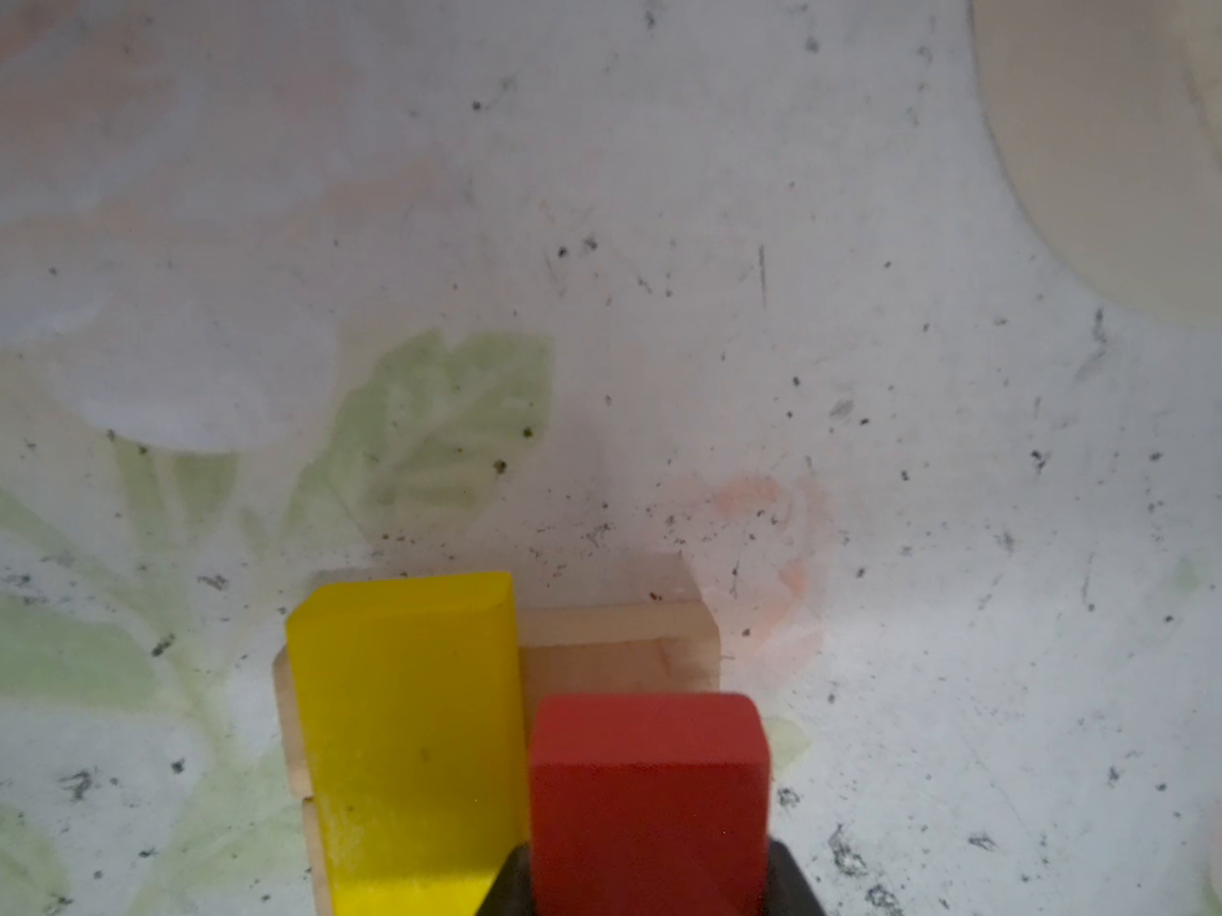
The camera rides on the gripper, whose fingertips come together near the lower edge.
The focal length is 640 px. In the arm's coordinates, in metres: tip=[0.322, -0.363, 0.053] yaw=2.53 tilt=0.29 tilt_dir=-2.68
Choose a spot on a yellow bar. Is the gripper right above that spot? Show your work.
Yellow bar: at (407, 760)
Where the gripper would land: (645, 890)
Error right in the picture ≈ -0.034 m
Error up in the picture ≈ 0.017 m
Picture right, in the arm's axes = (cos(yaw), sin(yaw)) = (cos(2.53), sin(2.53)) = (-0.819, 0.574)
Picture up, in the arm's axes = (-sin(yaw), cos(yaw)) = (-0.574, -0.819)
Move = error right · picture right + error up · picture up = -0.034 · (-0.819, 0.574) + 0.017 · (-0.574, -0.819) = (0.018, -0.033) m
Target = tip + move = (0.322, -0.363) + (0.018, -0.033) = (0.340, -0.396) m
Length of the move = √(0.018² + (-0.033)²) = 0.038 m
Lined up (within 0.02 m)? 0.038 ≥ 0.02, so no
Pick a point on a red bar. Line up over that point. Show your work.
Red bar: at (646, 760)
Where the gripper would land: (645, 890)
Error right in the picture ≈ -0.002 m
Error up in the picture ≈ 0.027 m
Picture right, in the arm's axes = (cos(yaw), sin(yaw)) = (cos(2.53), sin(2.53)) = (-0.819, 0.574)
Picture up, in the arm's axes = (-sin(yaw), cos(yaw)) = (-0.574, -0.819)
Move = error right · picture right + error up · picture up = -0.002 · (-0.819, 0.574) + 0.027 · (-0.574, -0.819) = (-0.014, -0.023) m
Target = tip + move = (0.322, -0.363) + (-0.014, -0.023) = (0.308, -0.386) m
Length of the move = √((-0.014)² + (-0.023)²) = 0.027 m
Lined up before moving (within 0.02 m)? 0.027 ≥ 0.02, so no
